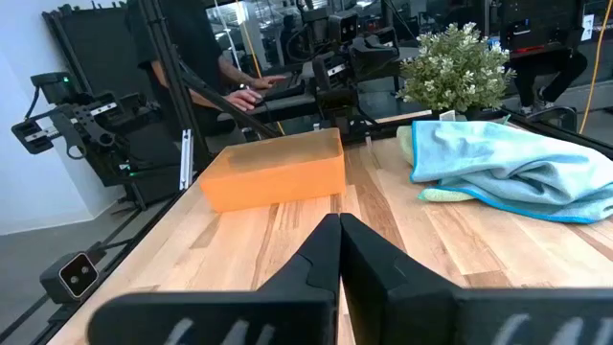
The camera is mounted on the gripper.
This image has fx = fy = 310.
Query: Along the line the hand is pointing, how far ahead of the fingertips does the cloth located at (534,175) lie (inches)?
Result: 10.4 in
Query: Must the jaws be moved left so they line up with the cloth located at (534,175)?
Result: No
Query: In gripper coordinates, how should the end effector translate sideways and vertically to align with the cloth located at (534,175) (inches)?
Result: 10.6 in right; 3.2 in down
